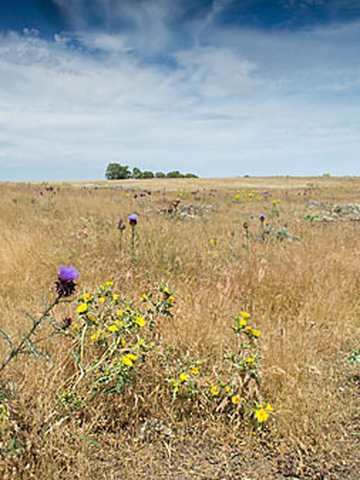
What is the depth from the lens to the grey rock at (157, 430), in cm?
220.5
